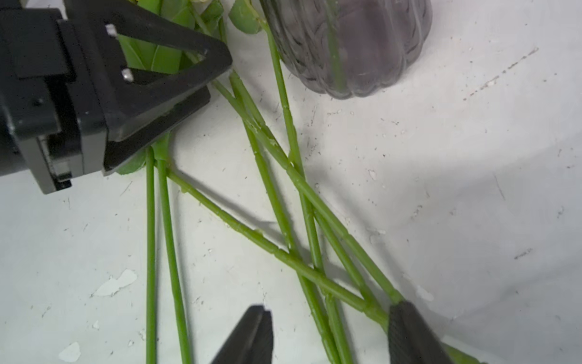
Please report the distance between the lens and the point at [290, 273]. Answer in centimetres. 20.2 centimeters
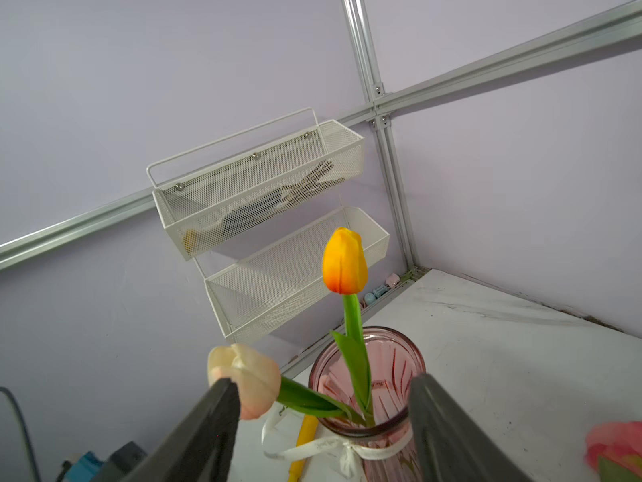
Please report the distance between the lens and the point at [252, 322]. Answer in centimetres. 40.6 centimeters
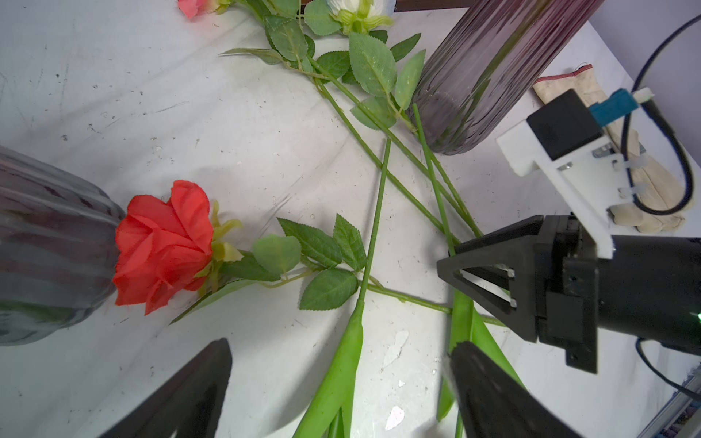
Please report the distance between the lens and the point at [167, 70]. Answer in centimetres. 24.6 centimeters
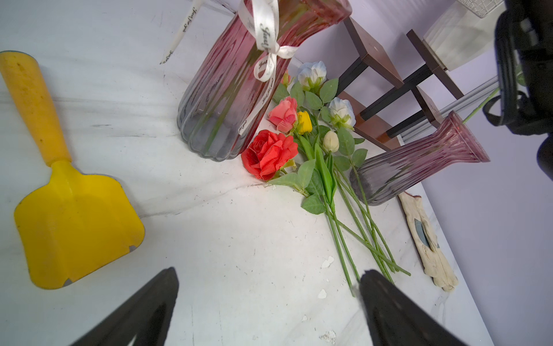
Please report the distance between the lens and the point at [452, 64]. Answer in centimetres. 45.5 centimeters
